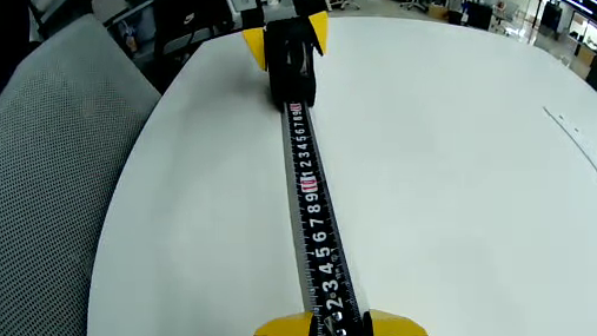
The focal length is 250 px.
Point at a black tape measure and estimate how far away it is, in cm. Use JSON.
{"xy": [322, 263], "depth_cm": 13.5}
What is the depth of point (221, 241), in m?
0.154
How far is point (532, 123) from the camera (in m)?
0.242
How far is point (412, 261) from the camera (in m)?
0.144
